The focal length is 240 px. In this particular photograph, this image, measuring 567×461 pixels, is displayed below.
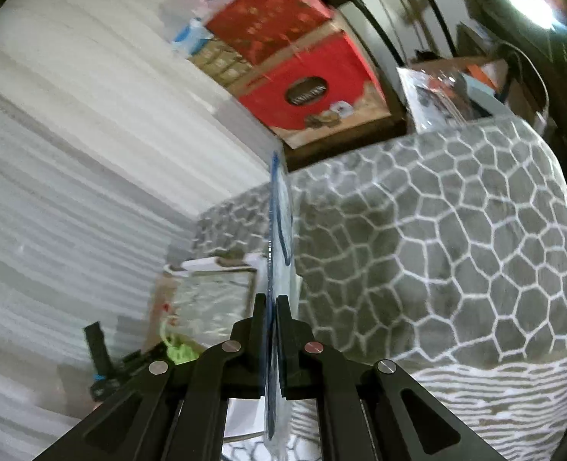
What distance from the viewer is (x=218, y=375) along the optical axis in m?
0.06

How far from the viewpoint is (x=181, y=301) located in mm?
284

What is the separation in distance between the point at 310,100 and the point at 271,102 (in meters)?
0.10

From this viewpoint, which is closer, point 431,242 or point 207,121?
point 431,242

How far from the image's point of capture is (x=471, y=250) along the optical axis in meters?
0.15

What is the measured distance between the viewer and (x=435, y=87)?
1.354 ft

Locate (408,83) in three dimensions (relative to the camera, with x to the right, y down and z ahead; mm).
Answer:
(309, -358, 430)

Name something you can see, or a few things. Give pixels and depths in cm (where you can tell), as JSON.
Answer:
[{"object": "grey honeycomb blanket", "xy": [448, 253], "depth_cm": 16.4}, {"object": "blue-and-clear plastic pouch", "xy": [277, 230]}]

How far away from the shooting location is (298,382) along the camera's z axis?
0.06 m

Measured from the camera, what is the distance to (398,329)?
0.538ft

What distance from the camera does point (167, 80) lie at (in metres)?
0.47

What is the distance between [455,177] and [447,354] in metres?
0.16

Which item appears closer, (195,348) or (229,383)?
(229,383)

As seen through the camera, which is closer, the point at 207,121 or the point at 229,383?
the point at 229,383

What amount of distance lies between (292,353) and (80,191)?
56.5 centimetres

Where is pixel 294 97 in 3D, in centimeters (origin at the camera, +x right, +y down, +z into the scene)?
(3.1, -33.4, 52.7)

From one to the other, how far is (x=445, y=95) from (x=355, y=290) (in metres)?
0.53

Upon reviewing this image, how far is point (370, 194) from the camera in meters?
0.24
